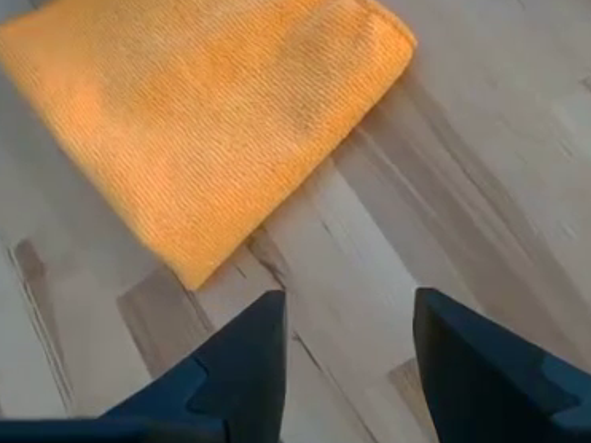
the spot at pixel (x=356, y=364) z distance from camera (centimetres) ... 22.5
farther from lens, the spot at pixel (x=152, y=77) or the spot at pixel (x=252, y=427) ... spot at pixel (x=152, y=77)
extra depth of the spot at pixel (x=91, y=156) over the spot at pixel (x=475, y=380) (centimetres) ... 19.6
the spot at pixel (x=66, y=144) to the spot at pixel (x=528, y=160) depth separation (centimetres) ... 5.8
